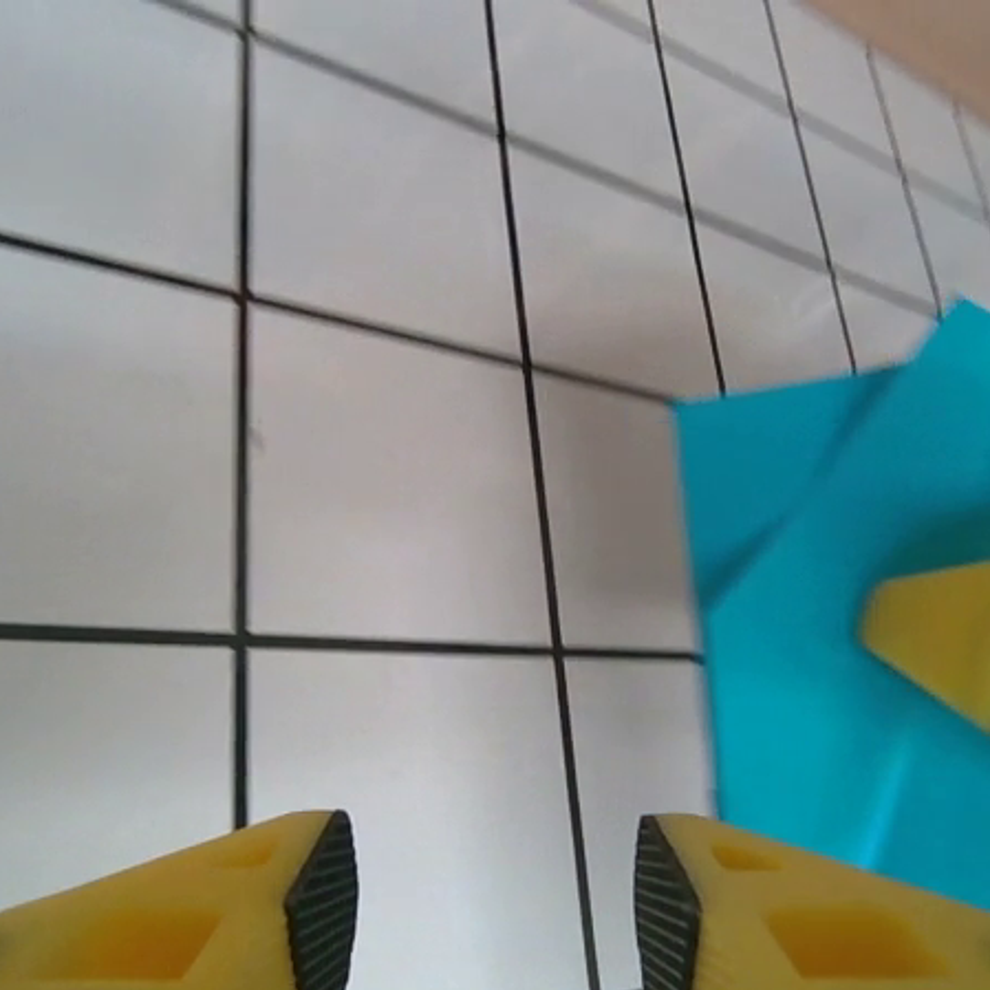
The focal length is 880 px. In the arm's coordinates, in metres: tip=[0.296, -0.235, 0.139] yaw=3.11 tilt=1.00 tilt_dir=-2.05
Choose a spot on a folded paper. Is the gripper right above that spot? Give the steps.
Folded paper: pixel (841, 552)
Going straight down, the gripper lands at: (169, 875)
Offset right in the picture ≈ 0.114 m
Offset up in the picture ≈ 0.069 m
Picture right, in the arm's axes = (cos(yaw), sin(yaw)) = (cos(3.11), sin(3.11)) = (-1.000, 0.032)
Picture up, in the arm's axes = (-sin(yaw), cos(yaw)) = (-0.032, -1.000)
Move = offset right × picture right + offset up × picture up = 0.114 × (-1.000, 0.032) + 0.069 × (-0.032, -1.000) = (-0.116, -0.065) m
Target = tip + move = (0.296, -0.235) + (-0.116, -0.065) = (0.180, -0.300) m
Distance to move = √((-0.116)² + (-0.065)²) = 0.133 m
Lined up (within 0.02 m)? 0.133 ≥ 0.02, so no
